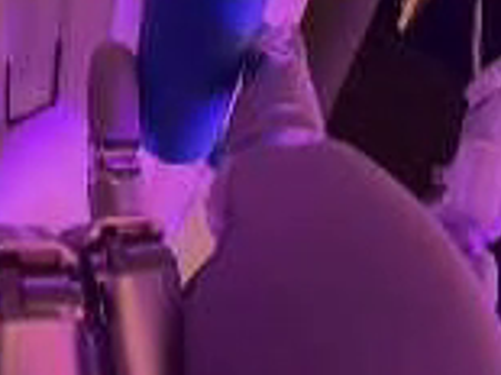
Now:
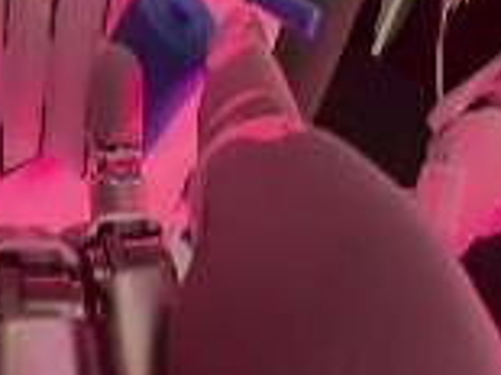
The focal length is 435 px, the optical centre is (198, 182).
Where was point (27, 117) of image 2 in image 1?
[39, 56]
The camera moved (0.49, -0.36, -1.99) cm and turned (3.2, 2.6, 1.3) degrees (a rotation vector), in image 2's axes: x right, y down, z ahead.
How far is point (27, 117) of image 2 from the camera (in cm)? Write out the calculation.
Same point in image 1: (39, 56)
Lens distortion: too large to triangulate
Estimated depth: about 13.1 cm
